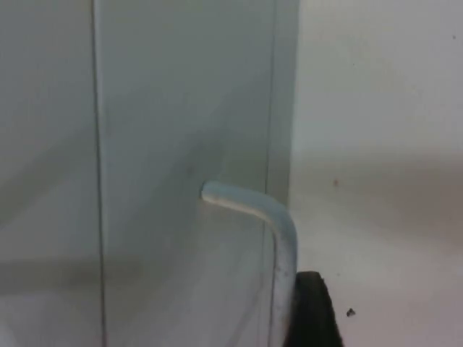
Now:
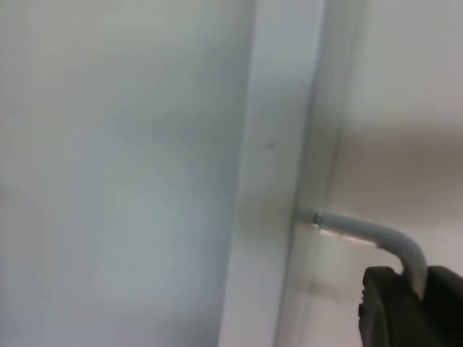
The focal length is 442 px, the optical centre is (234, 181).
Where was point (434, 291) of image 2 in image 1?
on the gripper
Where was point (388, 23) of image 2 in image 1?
out of view
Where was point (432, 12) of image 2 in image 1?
out of view
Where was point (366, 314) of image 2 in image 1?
on the gripper
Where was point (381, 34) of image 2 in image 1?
out of view
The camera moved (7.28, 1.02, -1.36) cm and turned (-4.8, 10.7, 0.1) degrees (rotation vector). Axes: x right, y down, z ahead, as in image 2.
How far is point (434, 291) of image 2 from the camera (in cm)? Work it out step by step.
In image 1: it moves with the camera, so can't triangulate
Depth ≈ 11.2 cm
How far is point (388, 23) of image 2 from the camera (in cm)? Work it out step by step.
In image 1: out of view, so can't triangulate
Depth ≈ 13.3 cm
